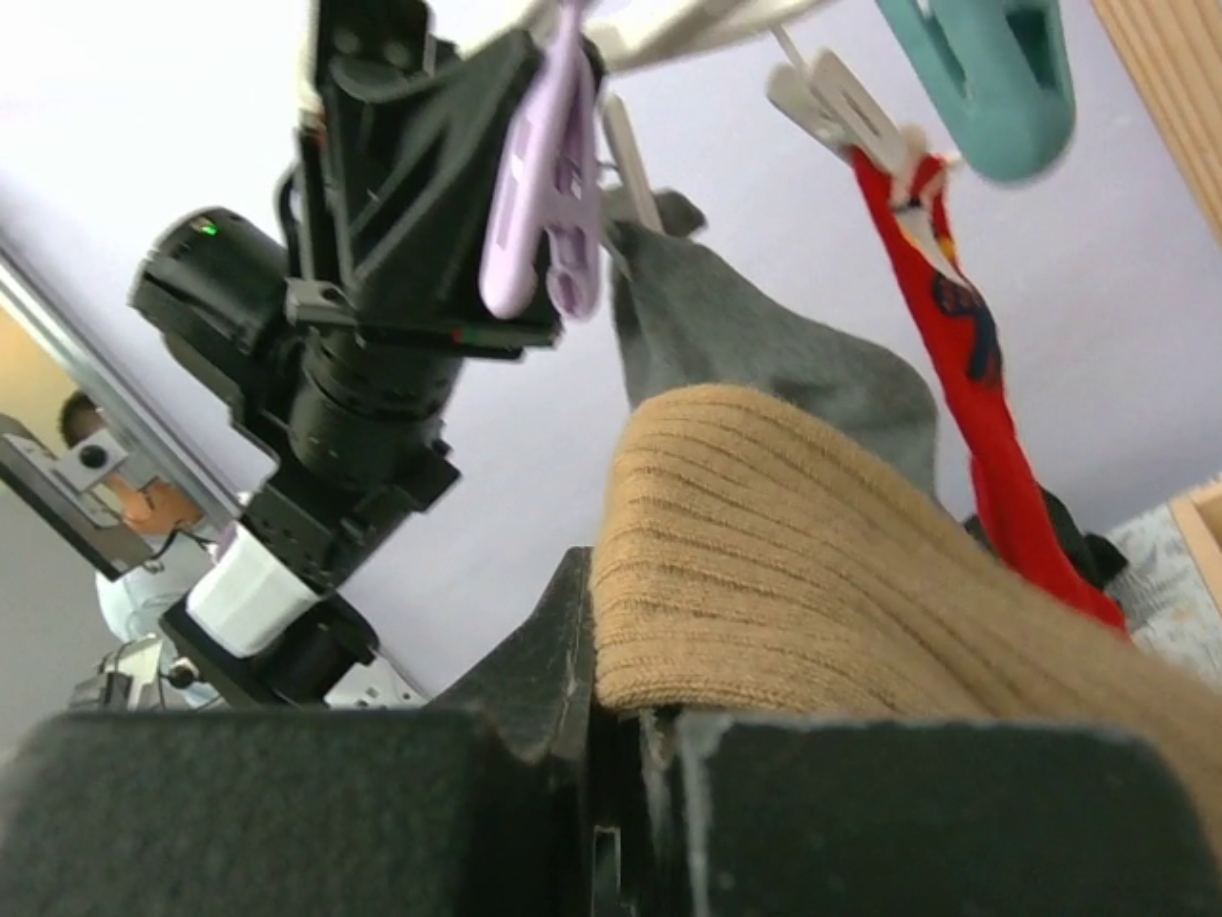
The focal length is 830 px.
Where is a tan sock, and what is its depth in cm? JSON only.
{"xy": [789, 516], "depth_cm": 10.8}
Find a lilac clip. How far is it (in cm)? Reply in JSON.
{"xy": [548, 170], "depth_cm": 19.4}
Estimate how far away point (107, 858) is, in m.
0.030
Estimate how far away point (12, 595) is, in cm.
220.3
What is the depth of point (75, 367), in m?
0.784
